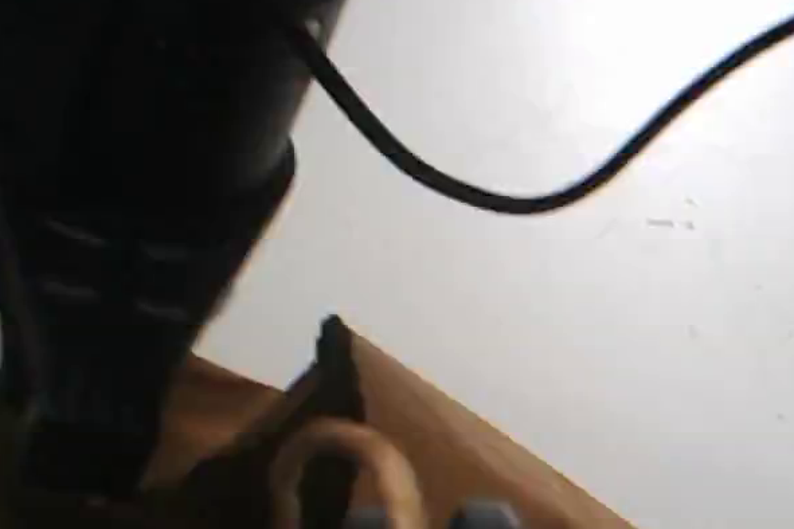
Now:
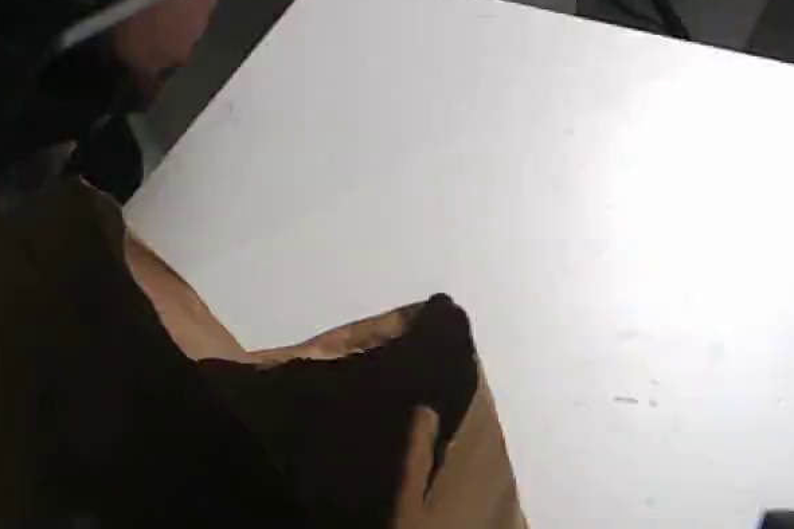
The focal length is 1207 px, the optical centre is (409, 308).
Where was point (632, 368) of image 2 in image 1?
[664, 185]
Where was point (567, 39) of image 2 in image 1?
out of view
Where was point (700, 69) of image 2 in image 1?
out of view
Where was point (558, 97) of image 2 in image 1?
out of view
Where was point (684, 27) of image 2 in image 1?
out of view
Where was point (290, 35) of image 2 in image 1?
out of view
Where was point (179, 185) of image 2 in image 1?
out of view
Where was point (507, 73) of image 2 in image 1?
out of view
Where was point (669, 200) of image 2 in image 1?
out of view
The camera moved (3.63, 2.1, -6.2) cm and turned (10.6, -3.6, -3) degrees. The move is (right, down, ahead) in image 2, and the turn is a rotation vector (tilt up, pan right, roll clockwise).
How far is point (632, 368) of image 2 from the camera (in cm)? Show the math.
Same point in image 1: (664, 185)
Lens distortion: small
With the camera's turn undone = (664, 185) rotated by (-10.6, 3.6, 3) degrees = (745, 425)
Parallax in x = 745 - 632 = 113 px
Pixels from centre = 745 - 409 = 336 px
Depth = (focal length * move right - pixels from centre * move ahead) / parallax = (1207 * 3.63 - 336 * (-6.2)) / 113 = (4381.41 - (-2083.2)) / 113 = 6464.61 / 113 = 57.2 cm
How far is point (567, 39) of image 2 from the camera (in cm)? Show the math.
Same point in image 1: out of view, so can't triangulate
Estimated depth ≈ 71.0 cm
